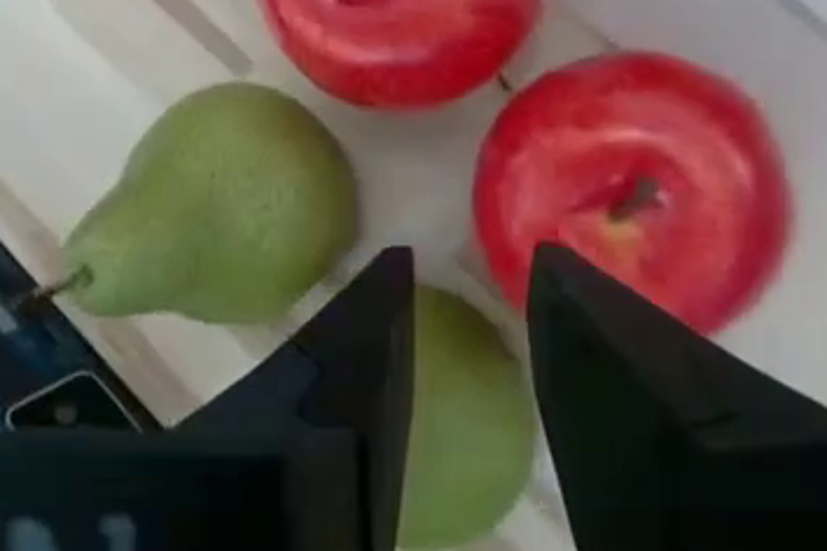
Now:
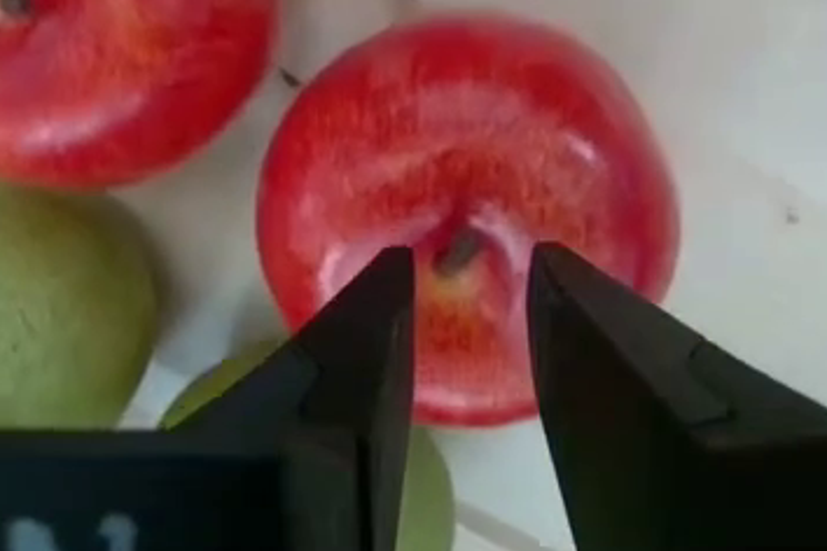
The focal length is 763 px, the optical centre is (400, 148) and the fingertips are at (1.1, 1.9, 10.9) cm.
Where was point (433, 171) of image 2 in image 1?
[621, 151]
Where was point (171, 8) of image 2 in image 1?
out of view
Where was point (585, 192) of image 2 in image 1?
[725, 193]
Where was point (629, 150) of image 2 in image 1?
[766, 175]
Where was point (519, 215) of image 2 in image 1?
[674, 198]
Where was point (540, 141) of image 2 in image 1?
[704, 149]
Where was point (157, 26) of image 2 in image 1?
[471, 0]
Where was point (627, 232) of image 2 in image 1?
[750, 230]
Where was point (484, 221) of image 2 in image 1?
[654, 191]
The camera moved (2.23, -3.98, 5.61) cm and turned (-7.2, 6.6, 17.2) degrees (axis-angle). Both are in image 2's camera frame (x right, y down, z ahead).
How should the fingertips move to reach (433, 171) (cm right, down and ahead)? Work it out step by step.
Same point in image 1: (621, 151)
Lens distortion: small
With the camera's turn undone = (621, 151) rotated by (7.2, -6.6, -17.2) degrees = (509, 5)
Shift in y = 5 - 171 = -166 px
Pixels from centre = 5 - 148 = -143 px
Depth = (focal length * move down - pixels from centre * move ahead) / shift = (763 * (-3.98) - (-143) * 5.61) / (-166) = (-3036.74 - (-802.23)) / (-166) = -2234.51 / (-166) = 13.5 cm
Right of the camera = (x - centre x) * depth / focal length = (433 - 400) * 13.5 / 763 = 0.6 cm
Down from the camera = (y - centre y) * depth / focal length = (171 - 148) * 13.5 / 763 = 0.4 cm
From the fingertips = (right, down, depth) - fingertips = (0.6, 0.4, 13.5) - (1.1, 1.9, 10.9) = (-0.5, -1.5, 2.6) cm
Would closing now pinch that exact spot? no
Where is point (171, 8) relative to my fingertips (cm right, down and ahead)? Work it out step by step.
Same point in image 1: out of view, so can't triangulate
Estimated depth ~ 12.8 cm
Right of the camera = (x - centre x) * depth / focal length = (171 - 400) * 12.8 / 763 = -3.8 cm
Down from the camera = (y - centre y) * depth / focal length = (8 - 148) * 12.8 / 763 = -2.3 cm
From the fingertips = (right, down, depth) - fingertips = (-3.8, -2.3, 12.8) - (1.1, 1.9, 10.9) = (-4.9, -4.2, 1.9) cm
Would closing now pinch that exact spot? no
